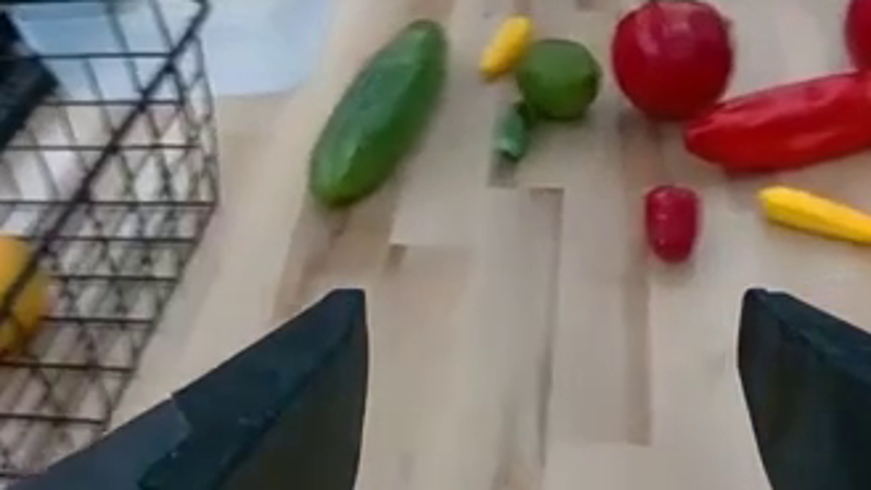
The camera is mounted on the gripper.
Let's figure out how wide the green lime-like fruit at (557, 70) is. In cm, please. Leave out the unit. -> 4.7
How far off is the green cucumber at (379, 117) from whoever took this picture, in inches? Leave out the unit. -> 19.0
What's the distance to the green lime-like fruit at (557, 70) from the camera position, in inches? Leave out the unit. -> 19.5
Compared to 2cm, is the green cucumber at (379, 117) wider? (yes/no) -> Yes
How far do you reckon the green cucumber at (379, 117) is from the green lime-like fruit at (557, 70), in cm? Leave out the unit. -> 10.5
